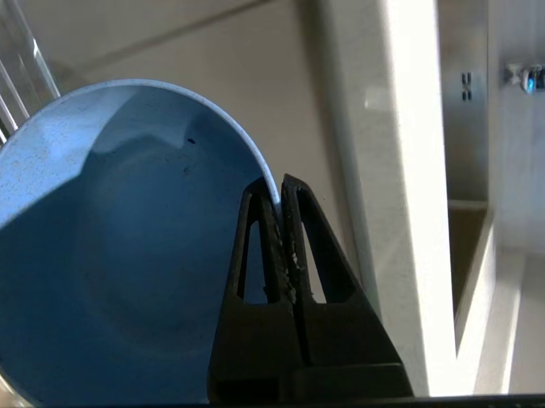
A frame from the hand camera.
the point at x=98, y=270 depth (cm): 18.0
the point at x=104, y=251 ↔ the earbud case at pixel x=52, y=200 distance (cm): not visible
distance between the point at x=137, y=275 and the point at x=469, y=91 (cm): 62.1
the pale blue bowl at pixel x=114, y=244 distance from viewpoint (cm): 18.2
